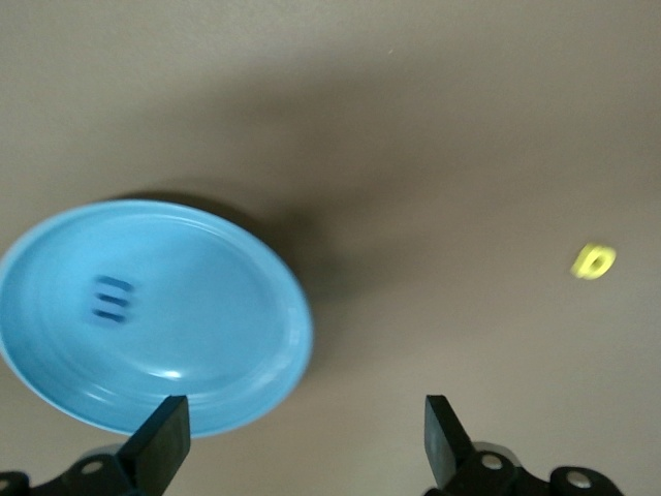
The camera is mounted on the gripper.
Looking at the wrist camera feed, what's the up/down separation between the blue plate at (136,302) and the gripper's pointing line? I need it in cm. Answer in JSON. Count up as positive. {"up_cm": 1.8}
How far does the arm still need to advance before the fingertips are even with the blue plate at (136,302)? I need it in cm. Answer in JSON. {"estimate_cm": 11.1}
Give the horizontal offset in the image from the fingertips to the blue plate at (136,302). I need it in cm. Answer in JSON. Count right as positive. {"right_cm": -12.5}
